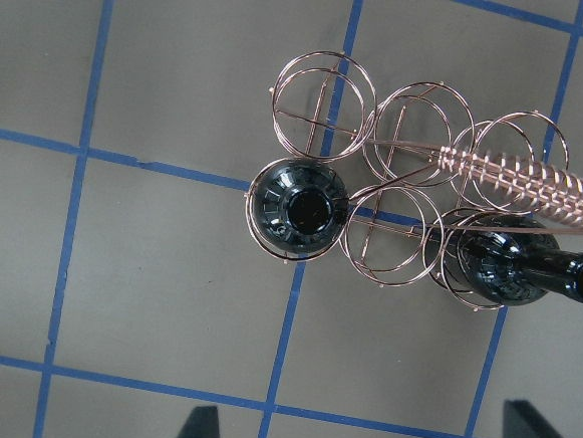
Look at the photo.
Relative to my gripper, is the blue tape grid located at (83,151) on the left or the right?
left

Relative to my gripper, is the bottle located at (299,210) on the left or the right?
left

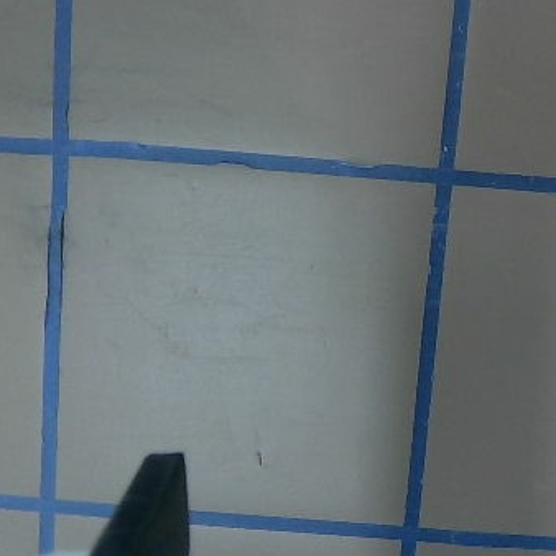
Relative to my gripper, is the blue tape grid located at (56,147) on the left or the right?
left

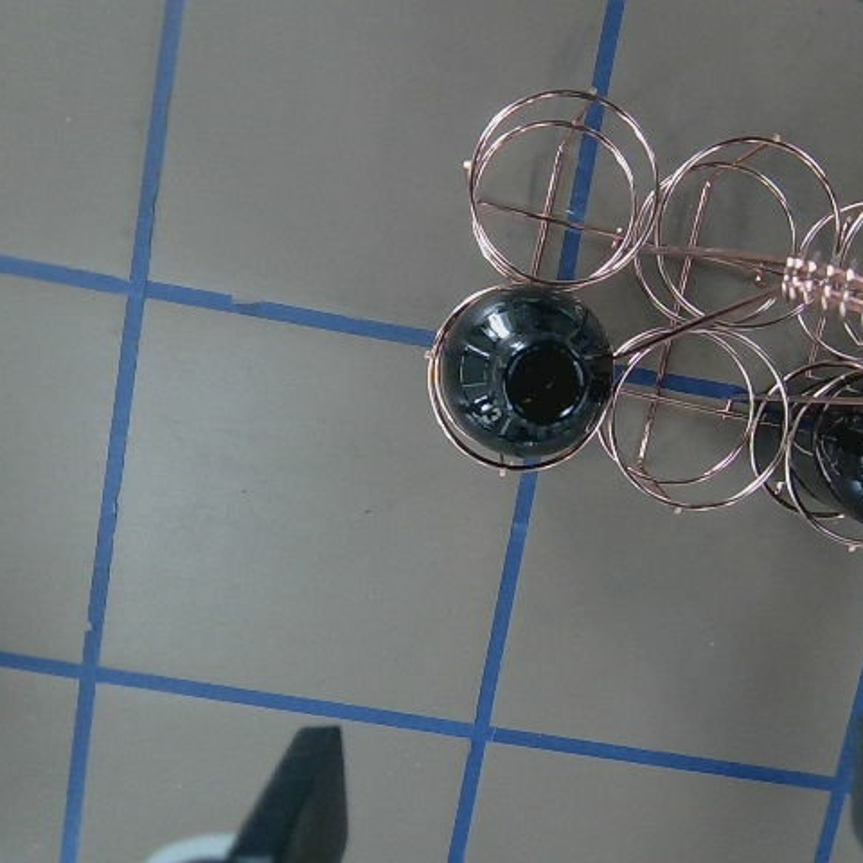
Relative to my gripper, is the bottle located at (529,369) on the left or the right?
left

